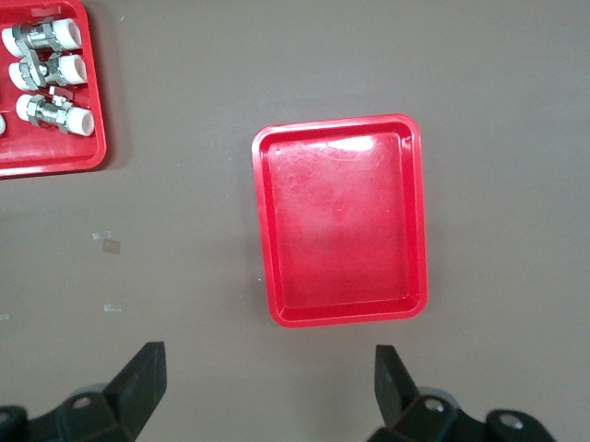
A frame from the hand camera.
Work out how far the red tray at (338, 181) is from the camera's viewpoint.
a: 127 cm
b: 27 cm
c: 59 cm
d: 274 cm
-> c
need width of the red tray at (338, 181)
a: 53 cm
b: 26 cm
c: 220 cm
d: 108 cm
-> b
